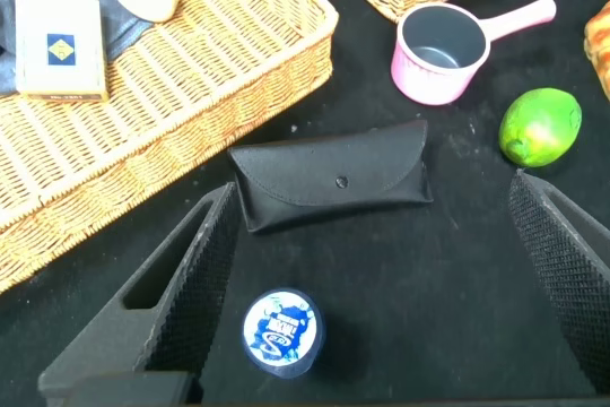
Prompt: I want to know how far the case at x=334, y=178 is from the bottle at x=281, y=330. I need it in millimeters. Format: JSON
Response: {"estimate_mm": 135}

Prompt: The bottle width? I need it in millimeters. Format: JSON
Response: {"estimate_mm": 46}

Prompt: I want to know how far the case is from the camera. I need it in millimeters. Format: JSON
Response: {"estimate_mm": 300}

